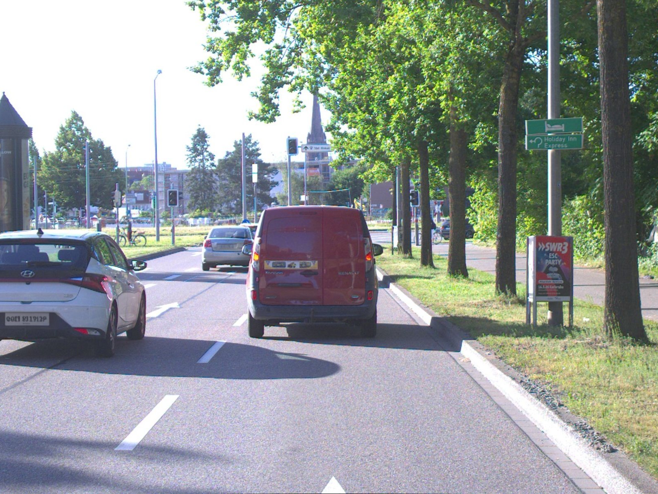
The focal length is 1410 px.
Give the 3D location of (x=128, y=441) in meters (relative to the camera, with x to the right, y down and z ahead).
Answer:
(-1.41, 1.36, 9.91)

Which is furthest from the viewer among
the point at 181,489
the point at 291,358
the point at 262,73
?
the point at 262,73

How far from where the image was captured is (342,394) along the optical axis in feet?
41.4

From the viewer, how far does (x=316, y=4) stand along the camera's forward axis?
3569cm

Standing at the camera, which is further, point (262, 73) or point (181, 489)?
point (262, 73)

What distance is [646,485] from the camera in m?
7.68

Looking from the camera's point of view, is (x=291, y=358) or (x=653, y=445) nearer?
(x=653, y=445)

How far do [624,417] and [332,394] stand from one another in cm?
361

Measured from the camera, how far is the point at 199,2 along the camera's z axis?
105 feet

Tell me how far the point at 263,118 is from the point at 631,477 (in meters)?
28.5

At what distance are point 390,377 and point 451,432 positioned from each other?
3.57 m

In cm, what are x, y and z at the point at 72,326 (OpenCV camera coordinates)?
(-270, 83, 1481)

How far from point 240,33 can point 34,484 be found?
80.1 feet

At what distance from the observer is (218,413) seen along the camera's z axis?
37.3 ft

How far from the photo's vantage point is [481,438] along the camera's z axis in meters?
10.2

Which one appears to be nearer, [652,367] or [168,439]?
[168,439]

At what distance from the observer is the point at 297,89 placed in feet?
118

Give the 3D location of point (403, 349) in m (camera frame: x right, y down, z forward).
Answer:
(0.91, 1.25, 17.31)

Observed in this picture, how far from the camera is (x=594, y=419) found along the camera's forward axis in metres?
9.86

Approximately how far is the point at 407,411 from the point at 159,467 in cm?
324

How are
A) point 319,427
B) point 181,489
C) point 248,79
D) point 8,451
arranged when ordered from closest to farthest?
point 181,489, point 8,451, point 319,427, point 248,79

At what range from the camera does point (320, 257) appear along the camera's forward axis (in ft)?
59.2

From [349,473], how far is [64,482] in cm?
175
